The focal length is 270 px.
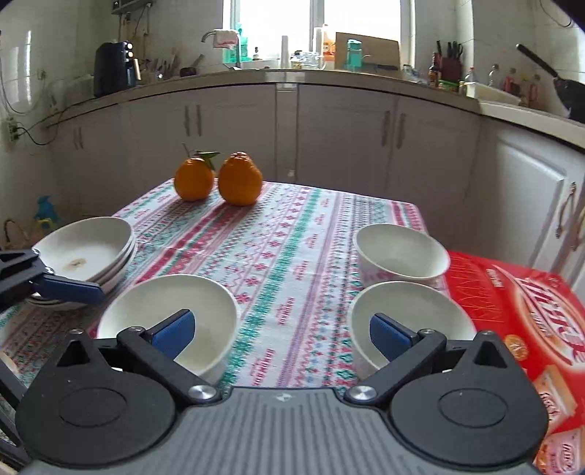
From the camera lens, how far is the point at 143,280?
0.296 metres

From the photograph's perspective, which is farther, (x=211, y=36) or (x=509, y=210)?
(x=211, y=36)

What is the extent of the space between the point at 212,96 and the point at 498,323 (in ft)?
3.834

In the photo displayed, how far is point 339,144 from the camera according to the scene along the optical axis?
99.5 centimetres

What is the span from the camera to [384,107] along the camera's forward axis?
2.869 feet

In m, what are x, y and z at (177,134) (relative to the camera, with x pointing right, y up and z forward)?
(-0.476, 0.527, 1.090)

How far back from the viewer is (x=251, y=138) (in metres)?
1.051

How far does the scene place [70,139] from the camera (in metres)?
1.176

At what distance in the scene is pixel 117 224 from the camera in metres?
0.327

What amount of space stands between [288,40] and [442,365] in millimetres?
1557

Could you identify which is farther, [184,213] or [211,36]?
[211,36]

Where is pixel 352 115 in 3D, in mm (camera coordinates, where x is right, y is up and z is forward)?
(264, 513, 920)

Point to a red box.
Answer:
(519, 311)

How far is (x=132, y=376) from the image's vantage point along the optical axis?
0.057m

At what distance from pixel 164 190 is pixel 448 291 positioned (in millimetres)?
548

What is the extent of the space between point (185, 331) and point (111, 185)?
156.3cm

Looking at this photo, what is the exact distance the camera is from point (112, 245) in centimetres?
32.1

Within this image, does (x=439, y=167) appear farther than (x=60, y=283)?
Yes
